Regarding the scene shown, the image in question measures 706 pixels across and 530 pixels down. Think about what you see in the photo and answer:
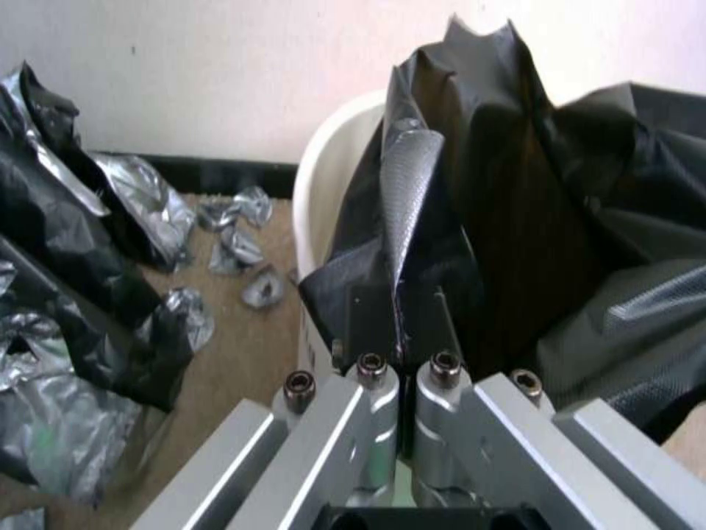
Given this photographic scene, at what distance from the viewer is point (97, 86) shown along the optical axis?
434 mm

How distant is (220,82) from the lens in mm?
460

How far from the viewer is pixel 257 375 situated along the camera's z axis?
0.44m

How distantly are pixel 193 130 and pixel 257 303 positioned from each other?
199 millimetres

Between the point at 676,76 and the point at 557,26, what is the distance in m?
0.26

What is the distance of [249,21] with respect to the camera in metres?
0.42

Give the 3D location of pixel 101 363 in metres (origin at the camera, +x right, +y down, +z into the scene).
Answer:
(-0.210, 0.061, 0.299)

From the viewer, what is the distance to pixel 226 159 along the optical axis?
1.743 feet

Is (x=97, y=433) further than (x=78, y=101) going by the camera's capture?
No

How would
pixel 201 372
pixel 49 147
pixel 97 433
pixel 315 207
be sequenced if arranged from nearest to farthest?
pixel 315 207 → pixel 97 433 → pixel 49 147 → pixel 201 372

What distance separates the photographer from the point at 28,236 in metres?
0.33

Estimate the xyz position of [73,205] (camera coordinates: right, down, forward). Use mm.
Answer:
(-274, -45, 351)

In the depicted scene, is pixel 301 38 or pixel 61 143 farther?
pixel 301 38

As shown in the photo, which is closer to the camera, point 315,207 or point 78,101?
point 315,207

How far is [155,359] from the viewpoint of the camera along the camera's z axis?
0.34 m

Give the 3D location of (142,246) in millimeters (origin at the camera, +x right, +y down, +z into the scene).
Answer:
(-258, -19, 438)

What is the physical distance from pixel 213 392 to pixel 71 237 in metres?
0.19

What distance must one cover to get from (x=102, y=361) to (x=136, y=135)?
0.28 m

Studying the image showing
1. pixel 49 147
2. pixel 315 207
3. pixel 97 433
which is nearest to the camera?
pixel 315 207

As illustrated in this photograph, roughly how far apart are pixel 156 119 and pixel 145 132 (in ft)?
0.07

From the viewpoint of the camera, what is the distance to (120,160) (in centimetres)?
40.3

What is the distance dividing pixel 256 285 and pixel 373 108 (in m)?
0.29

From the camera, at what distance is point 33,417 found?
27.2 centimetres
